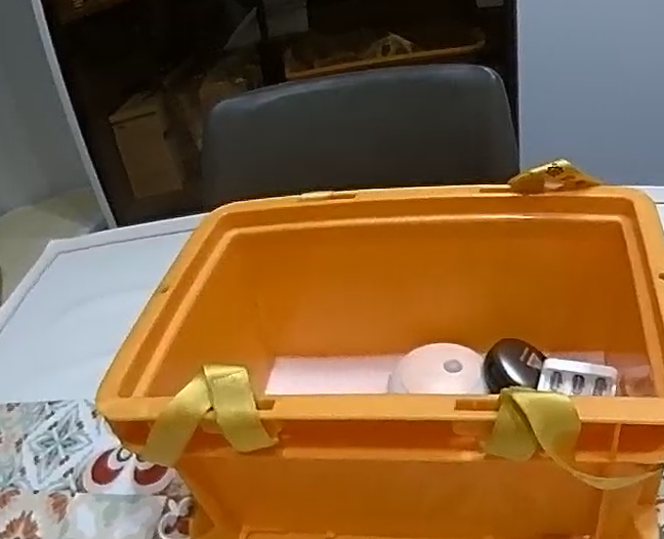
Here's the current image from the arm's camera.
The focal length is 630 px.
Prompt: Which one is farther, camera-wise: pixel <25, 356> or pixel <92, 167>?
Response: pixel <92, 167>

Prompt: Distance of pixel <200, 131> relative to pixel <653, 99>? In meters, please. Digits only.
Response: 0.89

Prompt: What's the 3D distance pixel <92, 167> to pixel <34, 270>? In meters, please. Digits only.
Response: 0.53

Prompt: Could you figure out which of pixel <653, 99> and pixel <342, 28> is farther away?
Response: pixel <342, 28>

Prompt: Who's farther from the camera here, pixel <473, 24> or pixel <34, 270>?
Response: pixel <473, 24>

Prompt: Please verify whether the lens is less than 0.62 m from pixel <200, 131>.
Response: No

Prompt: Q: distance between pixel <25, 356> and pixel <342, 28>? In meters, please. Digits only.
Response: 1.01

